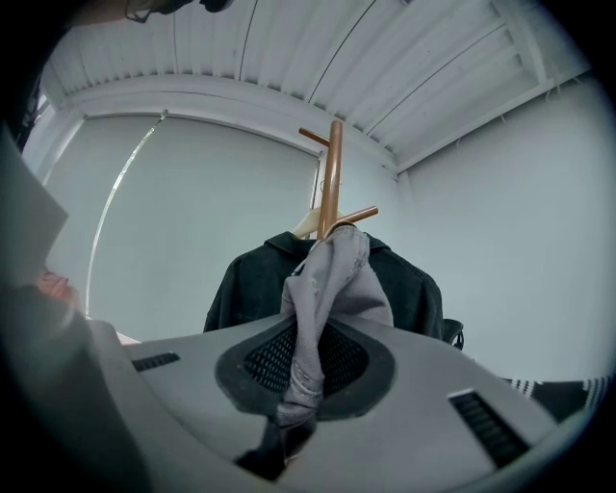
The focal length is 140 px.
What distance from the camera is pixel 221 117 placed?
1142 mm

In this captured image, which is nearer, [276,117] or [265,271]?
[265,271]

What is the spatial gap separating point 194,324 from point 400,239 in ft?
7.37

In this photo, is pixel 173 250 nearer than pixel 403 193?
Yes

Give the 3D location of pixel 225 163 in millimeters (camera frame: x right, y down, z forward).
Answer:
(-784, -756, 1169)

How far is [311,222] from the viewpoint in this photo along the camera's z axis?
0.31 metres

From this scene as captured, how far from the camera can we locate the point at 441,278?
3.759ft

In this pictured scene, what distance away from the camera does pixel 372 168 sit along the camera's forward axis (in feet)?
5.32

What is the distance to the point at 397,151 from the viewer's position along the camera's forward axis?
1.68m

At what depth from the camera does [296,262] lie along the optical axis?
0.30 meters

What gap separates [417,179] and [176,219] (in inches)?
104.65

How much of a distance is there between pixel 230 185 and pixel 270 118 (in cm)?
86.2

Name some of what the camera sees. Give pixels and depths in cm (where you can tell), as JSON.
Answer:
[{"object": "coat stand", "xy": [332, 173], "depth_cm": 30.7}, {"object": "cap", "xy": [332, 279]}]

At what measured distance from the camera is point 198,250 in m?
0.99

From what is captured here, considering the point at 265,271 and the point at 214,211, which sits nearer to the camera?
the point at 265,271

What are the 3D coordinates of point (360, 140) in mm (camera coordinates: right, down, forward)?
(636, -1259, 1507)

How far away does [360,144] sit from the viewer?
150.2 centimetres

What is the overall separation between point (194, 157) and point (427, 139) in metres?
2.60
